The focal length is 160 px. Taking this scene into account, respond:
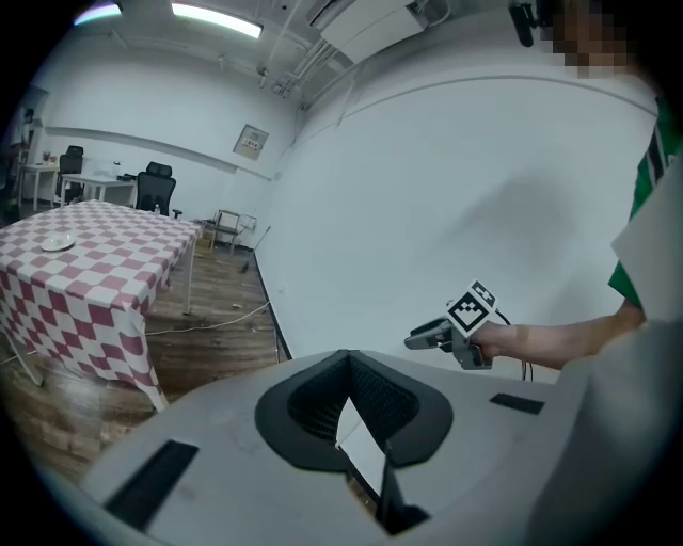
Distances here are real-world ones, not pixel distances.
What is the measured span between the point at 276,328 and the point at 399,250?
131.4 centimetres

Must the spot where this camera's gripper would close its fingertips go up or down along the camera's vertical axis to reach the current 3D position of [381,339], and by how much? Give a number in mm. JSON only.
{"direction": "down", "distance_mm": 231}

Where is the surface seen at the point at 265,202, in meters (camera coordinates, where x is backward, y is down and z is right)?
(-2.682, -1.313, -1.487)

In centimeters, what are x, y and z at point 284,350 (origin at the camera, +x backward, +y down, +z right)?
(-124.4, 65.6, -51.6)

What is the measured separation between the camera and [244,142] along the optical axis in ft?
6.774

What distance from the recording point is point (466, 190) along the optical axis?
0.480 meters

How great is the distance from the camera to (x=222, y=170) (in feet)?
6.831

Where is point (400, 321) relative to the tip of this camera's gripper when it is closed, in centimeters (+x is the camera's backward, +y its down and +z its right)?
(-49.6, 13.9, 20.9)

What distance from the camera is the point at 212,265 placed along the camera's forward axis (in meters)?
1.891

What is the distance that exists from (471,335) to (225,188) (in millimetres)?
3450

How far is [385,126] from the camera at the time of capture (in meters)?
0.830

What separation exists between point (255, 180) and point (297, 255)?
224.4 centimetres

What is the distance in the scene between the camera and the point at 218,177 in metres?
2.096

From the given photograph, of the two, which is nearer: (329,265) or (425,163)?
(425,163)

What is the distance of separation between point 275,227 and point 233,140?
192.0 centimetres

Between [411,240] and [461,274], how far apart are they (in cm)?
24.1

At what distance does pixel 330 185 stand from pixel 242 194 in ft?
7.483

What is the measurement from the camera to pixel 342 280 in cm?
89.7

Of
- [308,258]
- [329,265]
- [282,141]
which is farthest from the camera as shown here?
[282,141]

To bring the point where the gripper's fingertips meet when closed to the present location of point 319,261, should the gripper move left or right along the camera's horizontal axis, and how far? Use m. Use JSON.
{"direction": "left", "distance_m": 0.185}

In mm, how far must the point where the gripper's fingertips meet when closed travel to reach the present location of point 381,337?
605

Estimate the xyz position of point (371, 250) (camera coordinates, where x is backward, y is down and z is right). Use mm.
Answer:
(-779, -111, 128)

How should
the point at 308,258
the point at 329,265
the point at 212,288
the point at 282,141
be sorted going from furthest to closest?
the point at 282,141
the point at 212,288
the point at 308,258
the point at 329,265

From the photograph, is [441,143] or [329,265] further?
[329,265]

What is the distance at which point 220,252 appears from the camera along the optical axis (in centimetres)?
233.5

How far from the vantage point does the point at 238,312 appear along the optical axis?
138.1 centimetres
